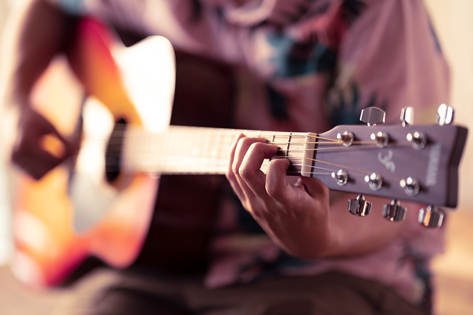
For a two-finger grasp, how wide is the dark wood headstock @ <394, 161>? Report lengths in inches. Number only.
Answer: 2.5
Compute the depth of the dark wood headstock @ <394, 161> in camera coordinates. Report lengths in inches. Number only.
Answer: 14.8
